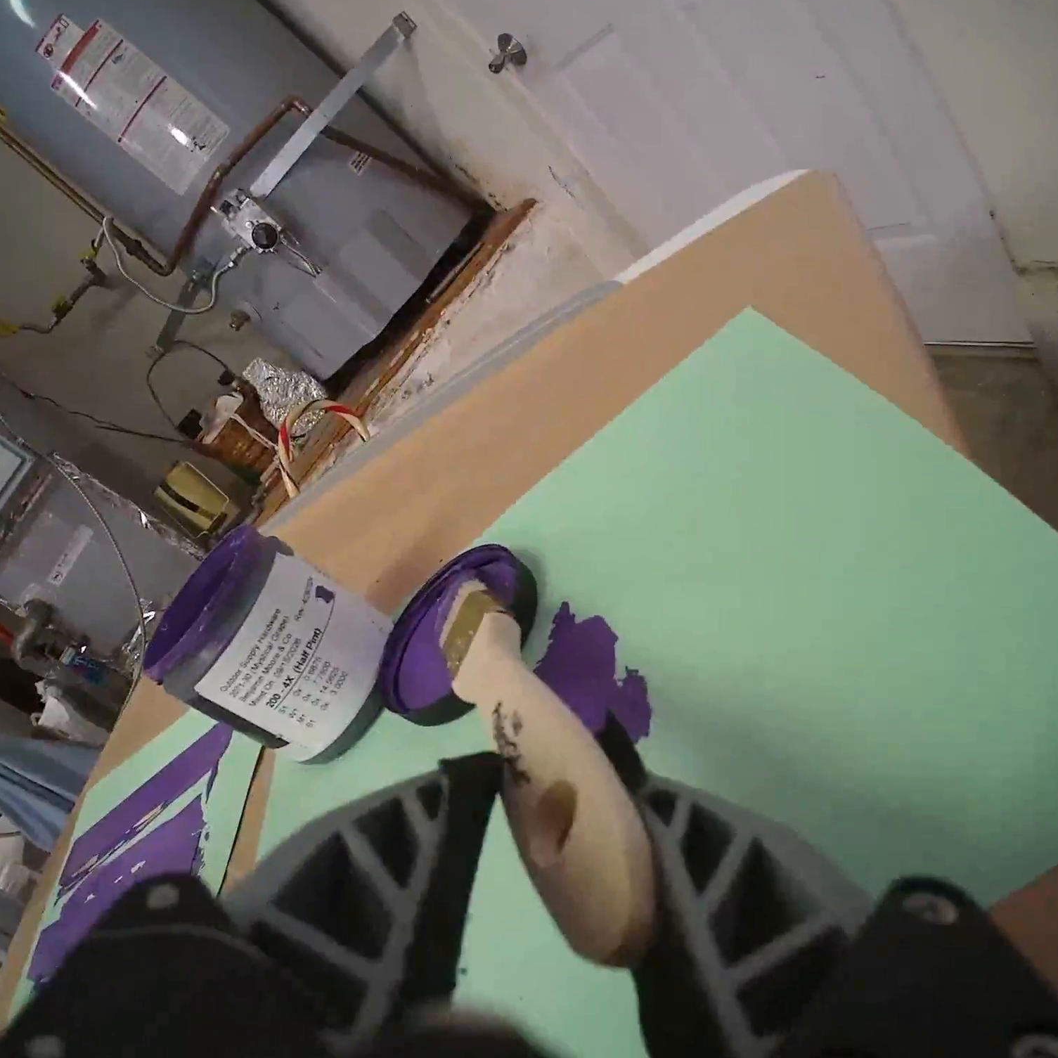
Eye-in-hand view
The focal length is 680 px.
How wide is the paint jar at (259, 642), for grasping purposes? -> 6.6 cm.
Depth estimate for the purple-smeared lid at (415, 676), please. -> 25.3 cm.
